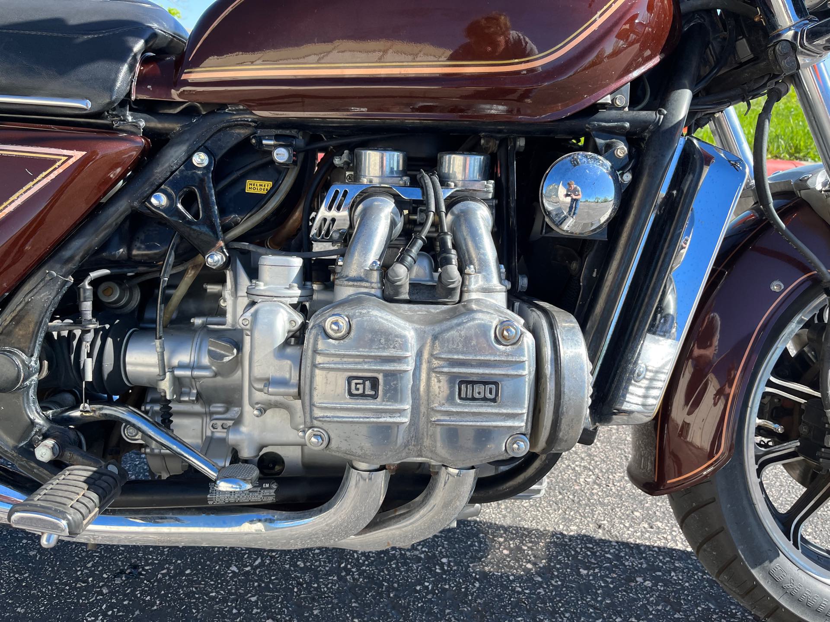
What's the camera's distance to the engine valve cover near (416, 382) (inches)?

33.0

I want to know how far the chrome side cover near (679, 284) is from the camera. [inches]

37.9

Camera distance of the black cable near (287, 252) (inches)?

38.1

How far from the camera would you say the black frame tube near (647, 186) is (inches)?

36.2

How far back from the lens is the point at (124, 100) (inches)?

37.1

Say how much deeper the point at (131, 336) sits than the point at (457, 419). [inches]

7.4

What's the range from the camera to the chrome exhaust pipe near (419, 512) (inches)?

37.6

